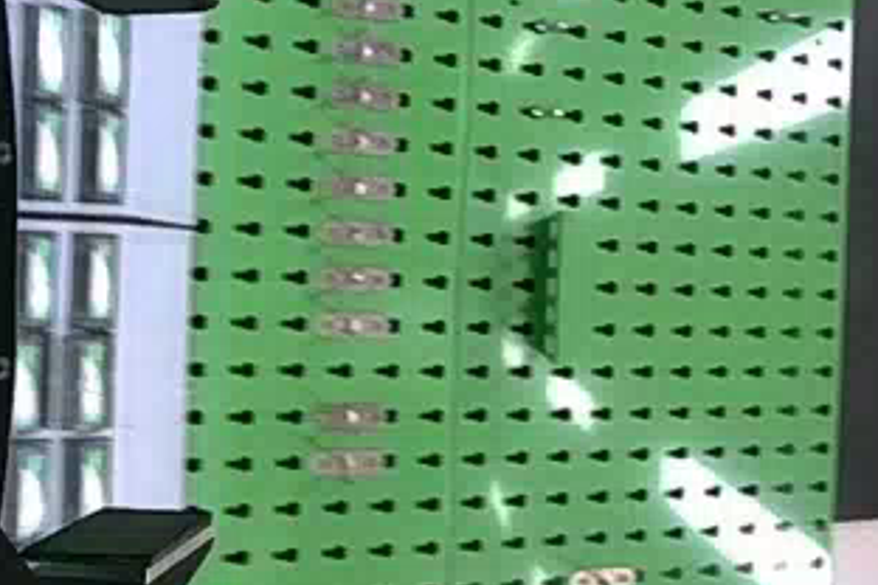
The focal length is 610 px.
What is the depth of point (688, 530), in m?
0.738
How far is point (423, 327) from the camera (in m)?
0.676
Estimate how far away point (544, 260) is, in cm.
67.8
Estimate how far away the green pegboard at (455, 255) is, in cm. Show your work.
Real size ≈ 75.8 cm
Edge pixels: (198, 255), (840, 255)
Size in pixels = 840 - 198 = 642 px
Distance from the camera = focal length * real size / size in pixels = 610 * 75.8 / 642 = 72.0 cm
